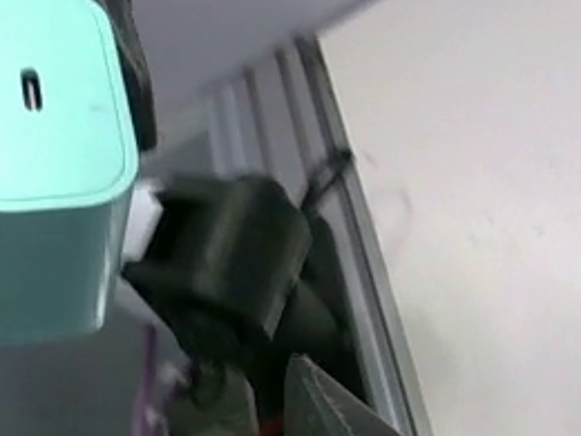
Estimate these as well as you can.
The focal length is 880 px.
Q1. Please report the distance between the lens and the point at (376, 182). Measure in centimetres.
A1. 59.5 centimetres

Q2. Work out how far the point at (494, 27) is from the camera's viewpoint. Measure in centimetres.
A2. 62.2 centimetres

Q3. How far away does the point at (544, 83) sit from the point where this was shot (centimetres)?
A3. 57.2 centimetres

